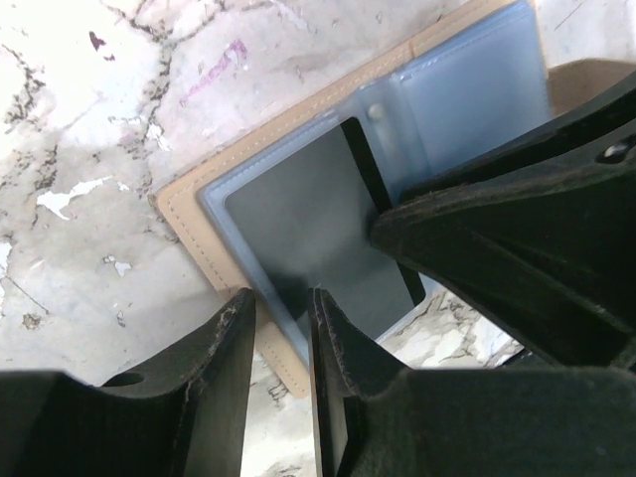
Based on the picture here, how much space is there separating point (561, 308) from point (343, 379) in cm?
7.7

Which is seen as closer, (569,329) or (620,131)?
(620,131)

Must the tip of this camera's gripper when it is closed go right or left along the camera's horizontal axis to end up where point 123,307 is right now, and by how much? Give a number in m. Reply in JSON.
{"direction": "left", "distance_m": 0.052}

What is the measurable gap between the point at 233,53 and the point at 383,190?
0.232 feet

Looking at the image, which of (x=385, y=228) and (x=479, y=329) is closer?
(x=385, y=228)

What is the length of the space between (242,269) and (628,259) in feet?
0.363

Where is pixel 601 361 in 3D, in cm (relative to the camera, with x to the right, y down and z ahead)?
(7.4, 3.2, 11.3)

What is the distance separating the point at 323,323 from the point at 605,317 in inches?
2.74

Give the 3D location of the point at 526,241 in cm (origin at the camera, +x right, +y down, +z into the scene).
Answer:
(5.6, 0.1, 11.8)

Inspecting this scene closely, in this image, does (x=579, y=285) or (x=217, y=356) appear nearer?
(x=217, y=356)

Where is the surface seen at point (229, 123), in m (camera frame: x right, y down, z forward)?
(-0.028, -0.036, 0.136)

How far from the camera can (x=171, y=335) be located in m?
0.149

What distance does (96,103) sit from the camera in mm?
119

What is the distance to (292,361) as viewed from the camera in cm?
17.3

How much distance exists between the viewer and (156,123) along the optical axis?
0.127 m

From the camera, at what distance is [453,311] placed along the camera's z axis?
20.8 centimetres

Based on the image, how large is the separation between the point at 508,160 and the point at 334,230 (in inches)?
2.43

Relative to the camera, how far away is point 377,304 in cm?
17.8

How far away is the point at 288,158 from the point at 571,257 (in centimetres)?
8.8

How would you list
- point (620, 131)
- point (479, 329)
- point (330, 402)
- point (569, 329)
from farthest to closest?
point (479, 329) > point (569, 329) > point (620, 131) > point (330, 402)

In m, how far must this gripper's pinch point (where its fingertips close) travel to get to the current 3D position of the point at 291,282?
0.010

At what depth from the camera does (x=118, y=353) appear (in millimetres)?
143

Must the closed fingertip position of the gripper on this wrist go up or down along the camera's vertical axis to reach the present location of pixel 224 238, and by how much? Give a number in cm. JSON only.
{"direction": "up", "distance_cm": 2.1}

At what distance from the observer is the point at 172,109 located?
0.128m

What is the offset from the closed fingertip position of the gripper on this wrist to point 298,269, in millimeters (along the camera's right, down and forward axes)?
(5, -9, 9)

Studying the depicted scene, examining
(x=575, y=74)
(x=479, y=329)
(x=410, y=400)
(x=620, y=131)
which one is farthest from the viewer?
(x=479, y=329)

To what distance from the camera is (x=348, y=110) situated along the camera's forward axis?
5.84 inches
